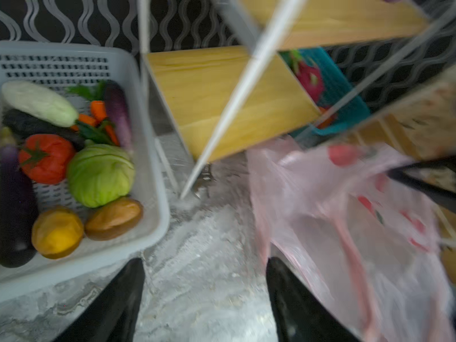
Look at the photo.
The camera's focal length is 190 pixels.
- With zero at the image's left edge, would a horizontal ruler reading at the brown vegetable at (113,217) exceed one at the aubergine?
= yes
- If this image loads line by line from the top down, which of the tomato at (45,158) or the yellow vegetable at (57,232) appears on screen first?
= the tomato
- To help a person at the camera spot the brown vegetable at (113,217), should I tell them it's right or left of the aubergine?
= right
